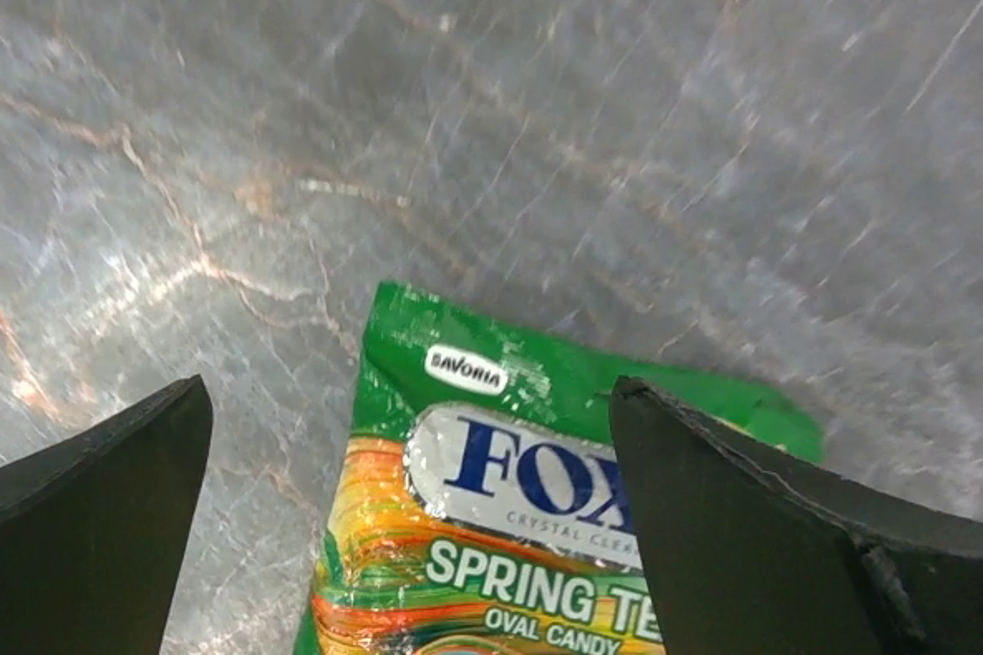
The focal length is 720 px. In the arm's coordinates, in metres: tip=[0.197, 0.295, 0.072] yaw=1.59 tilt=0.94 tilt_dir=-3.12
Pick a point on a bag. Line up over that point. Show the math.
Bag: pixel (479, 592)
Where the gripper would land: (408, 382)
Offset right in the image ≈ 0.019 m
Offset up in the image ≈ -0.053 m
Image right, in the arm's axes = (cos(yaw), sin(yaw)) = (cos(1.59), sin(1.59)) = (-0.019, 1.000)
Image up, in the arm's axes = (-sin(yaw), cos(yaw)) = (-1.000, -0.019)
Move = offset right × image right + offset up × image up = 0.019 × (-0.019, 1.000) + (-0.053) × (-1.000, -0.019) = (0.053, 0.020) m
Target = tip + move = (0.197, 0.295) + (0.053, 0.020) = (0.250, 0.315) m
Length of the move = √(0.053² + 0.020²) = 0.057 m
Already lined up (within 0.02 m)? 0.057 ≥ 0.02, so no
